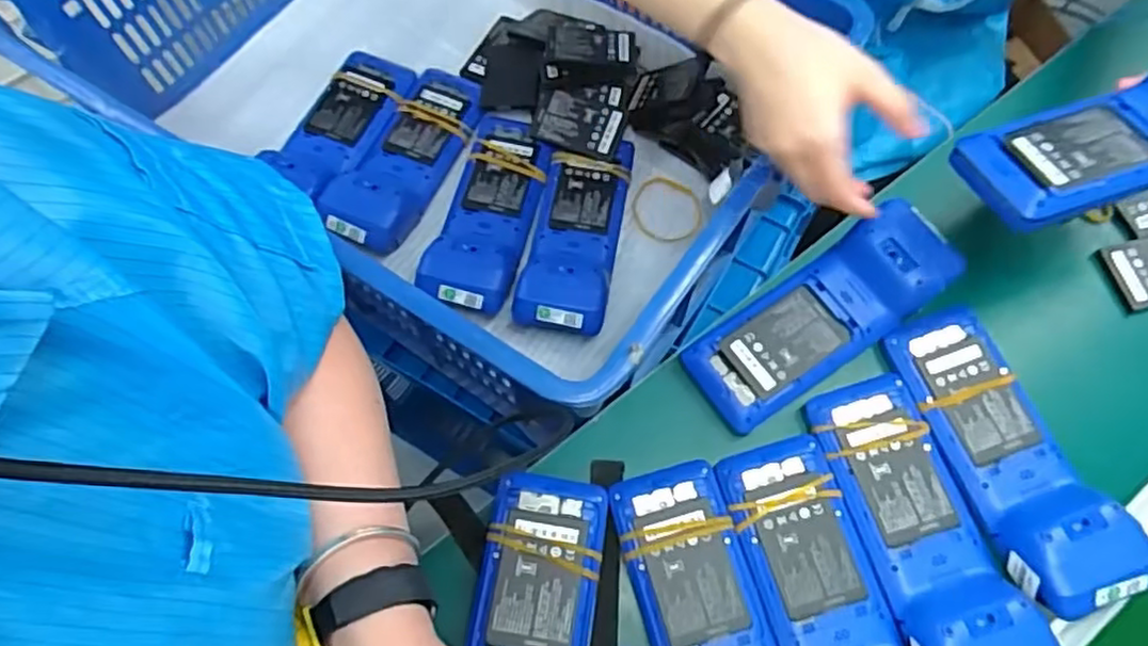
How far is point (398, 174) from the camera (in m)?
0.69
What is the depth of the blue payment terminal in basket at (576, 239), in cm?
69.5
